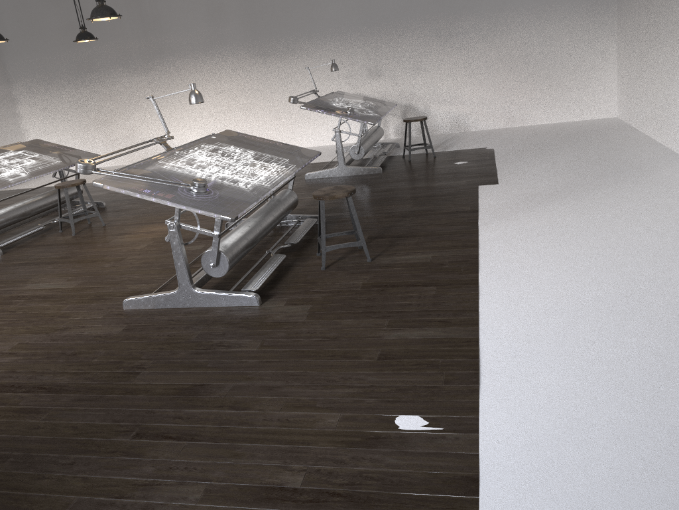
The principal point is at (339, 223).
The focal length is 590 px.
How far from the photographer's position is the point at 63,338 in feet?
11.9

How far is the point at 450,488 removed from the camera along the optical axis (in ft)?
6.54

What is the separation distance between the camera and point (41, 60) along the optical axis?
10.6 m

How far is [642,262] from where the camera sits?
3.57m

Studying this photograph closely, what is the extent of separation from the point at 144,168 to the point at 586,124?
6.77 metres

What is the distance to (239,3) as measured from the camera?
950cm

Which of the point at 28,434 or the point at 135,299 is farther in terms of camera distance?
the point at 135,299

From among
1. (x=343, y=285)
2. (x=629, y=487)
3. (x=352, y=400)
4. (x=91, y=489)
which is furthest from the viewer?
(x=343, y=285)

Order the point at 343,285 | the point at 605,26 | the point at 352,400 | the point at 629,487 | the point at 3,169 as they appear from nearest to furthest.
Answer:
1. the point at 629,487
2. the point at 352,400
3. the point at 343,285
4. the point at 3,169
5. the point at 605,26

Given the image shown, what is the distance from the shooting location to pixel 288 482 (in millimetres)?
2123

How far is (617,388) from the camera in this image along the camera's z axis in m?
2.40

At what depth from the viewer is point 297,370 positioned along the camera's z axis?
2.87m

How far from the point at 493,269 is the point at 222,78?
7378 mm

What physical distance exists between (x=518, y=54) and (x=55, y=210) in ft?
22.3

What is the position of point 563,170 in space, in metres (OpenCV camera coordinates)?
(2.31, -0.56, 6.06)

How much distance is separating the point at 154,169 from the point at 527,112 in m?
6.69

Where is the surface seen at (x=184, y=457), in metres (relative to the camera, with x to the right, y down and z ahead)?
(-0.62, 0.93, 2.34)

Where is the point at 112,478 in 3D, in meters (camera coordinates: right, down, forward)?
(-0.88, 0.98, 2.28)

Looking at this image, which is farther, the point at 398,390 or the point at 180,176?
the point at 180,176

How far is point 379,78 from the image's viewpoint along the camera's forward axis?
30.7ft

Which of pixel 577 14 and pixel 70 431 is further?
pixel 577 14

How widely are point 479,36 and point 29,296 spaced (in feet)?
23.4

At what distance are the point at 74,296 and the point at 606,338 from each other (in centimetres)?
357
